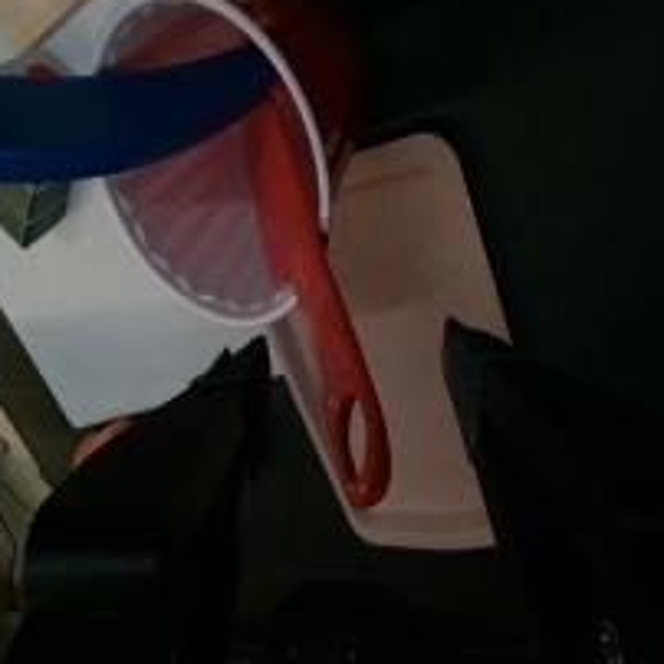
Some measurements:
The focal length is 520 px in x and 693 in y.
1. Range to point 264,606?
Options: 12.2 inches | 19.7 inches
19.7 inches
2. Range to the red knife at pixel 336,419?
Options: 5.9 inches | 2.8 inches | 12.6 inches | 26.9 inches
5.9 inches
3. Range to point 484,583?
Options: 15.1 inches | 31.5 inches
15.1 inches
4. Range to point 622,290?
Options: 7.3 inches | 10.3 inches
10.3 inches
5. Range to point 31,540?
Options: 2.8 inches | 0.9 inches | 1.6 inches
2.8 inches
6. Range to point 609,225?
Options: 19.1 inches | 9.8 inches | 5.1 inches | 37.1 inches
9.8 inches
